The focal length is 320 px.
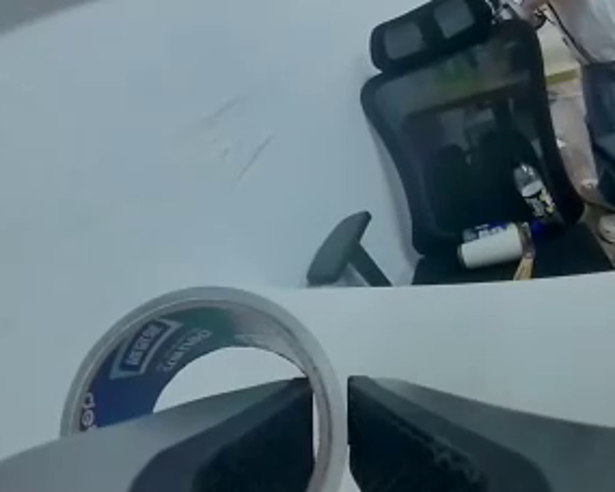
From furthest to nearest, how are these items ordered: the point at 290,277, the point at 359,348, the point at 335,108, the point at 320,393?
the point at 335,108 > the point at 290,277 > the point at 359,348 > the point at 320,393

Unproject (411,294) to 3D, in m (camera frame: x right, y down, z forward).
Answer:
(0.133, 0.064, 0.407)

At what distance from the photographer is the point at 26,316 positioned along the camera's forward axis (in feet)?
1.025

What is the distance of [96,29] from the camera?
1.240 ft

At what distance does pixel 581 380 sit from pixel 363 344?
237 mm

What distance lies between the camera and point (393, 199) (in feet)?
3.237

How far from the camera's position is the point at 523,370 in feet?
0.843

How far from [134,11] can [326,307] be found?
1.843 ft

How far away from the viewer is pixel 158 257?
44.6 centimetres

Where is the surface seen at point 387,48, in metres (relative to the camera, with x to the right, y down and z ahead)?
(0.224, -0.564, 0.817)

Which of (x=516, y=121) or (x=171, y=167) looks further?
(x=516, y=121)

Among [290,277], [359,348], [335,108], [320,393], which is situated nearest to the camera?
[320,393]

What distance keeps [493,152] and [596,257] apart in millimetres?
359

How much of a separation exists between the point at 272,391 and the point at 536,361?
27.8cm

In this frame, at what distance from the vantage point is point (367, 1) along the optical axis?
1.064m

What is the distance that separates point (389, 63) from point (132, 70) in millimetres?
693

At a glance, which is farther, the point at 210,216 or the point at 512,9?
the point at 512,9

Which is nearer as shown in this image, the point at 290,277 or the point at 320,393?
the point at 320,393

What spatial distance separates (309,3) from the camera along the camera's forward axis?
2.540 ft

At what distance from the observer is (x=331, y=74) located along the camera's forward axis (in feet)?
2.662

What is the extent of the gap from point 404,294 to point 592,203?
1368 mm

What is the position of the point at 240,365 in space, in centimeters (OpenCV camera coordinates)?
(-9.6, 17.1, 44.9)

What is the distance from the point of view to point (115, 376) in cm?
11.8
